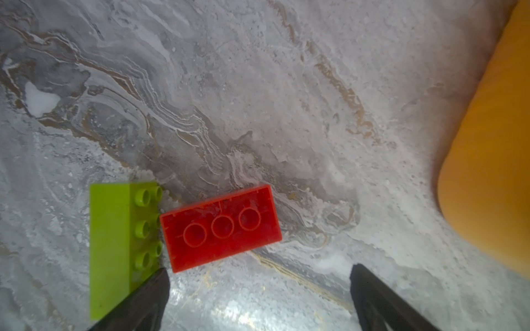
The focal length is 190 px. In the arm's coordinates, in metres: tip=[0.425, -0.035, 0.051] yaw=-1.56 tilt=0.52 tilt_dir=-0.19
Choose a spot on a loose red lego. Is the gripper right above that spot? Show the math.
Loose red lego: at (220, 229)
Going straight down, the gripper lands at: (254, 248)
Offset right in the image ≈ -0.022 m
Offset up in the image ≈ 0.017 m
Image right, in the arm's axes = (cos(yaw), sin(yaw)) = (cos(-1.56), sin(-1.56)) = (0.011, -1.000)
Image up, in the arm's axes = (-sin(yaw), cos(yaw)) = (1.000, 0.011)
Move = offset right × image right + offset up × image up = -0.022 × (0.011, -1.000) + 0.017 × (1.000, 0.011) = (0.017, 0.022) m
Target = tip + move = (0.425, -0.035) + (0.017, 0.022) = (0.442, -0.013) m
Distance to move = √(0.017² + 0.022²) = 0.028 m
Lined up (within 0.02 m)? 0.028 ≥ 0.02, so no
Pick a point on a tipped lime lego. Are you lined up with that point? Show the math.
Tipped lime lego: at (114, 246)
Going straight down, the gripper lands at: (254, 248)
Offset right in the image ≈ -0.072 m
Offset up in the image ≈ 0.015 m
Image right, in the arm's axes = (cos(yaw), sin(yaw)) = (cos(-1.56), sin(-1.56)) = (0.011, -1.000)
Image up, in the arm's axes = (-sin(yaw), cos(yaw)) = (1.000, 0.011)
Move = offset right × image right + offset up × image up = -0.072 × (0.011, -1.000) + 0.015 × (1.000, 0.011) = (0.014, 0.072) m
Target = tip + move = (0.425, -0.035) + (0.014, 0.072) = (0.439, 0.037) m
Distance to move = √(0.014² + 0.072²) = 0.073 m
Lined up (within 0.02 m)? 0.073 ≥ 0.02, so no
